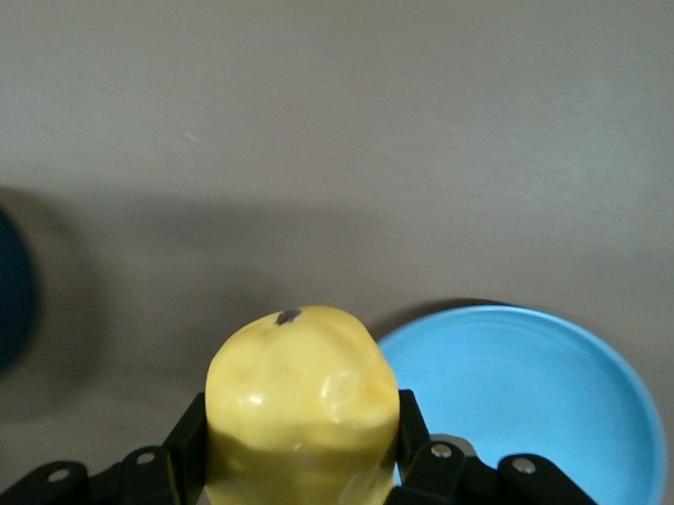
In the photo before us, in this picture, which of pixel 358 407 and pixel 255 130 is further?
pixel 255 130

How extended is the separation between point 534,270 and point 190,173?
0.737 ft

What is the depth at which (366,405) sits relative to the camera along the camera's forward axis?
4.93 inches

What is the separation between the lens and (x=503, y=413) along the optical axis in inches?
10.50

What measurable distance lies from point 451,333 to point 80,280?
25.0 cm

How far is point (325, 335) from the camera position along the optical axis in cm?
12.9

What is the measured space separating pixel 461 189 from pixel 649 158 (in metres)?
0.11

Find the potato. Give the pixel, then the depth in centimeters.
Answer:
[301,413], 12.1 centimeters

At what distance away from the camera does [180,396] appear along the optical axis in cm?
29.7

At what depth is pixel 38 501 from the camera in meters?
0.09

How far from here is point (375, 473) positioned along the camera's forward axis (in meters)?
0.13

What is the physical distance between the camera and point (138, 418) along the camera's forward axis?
0.30 metres

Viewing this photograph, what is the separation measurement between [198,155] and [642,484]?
1.100 ft

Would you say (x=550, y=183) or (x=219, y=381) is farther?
(x=550, y=183)

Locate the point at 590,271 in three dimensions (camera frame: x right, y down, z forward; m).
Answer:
(0.154, 0.011, 0.260)

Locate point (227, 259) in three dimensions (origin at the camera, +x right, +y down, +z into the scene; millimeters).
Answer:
(-72, 4, 281)

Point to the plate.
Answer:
(542, 406)

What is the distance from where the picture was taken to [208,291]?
0.935 ft

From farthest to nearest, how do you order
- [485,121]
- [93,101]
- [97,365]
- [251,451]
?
[97,365] → [93,101] → [485,121] → [251,451]
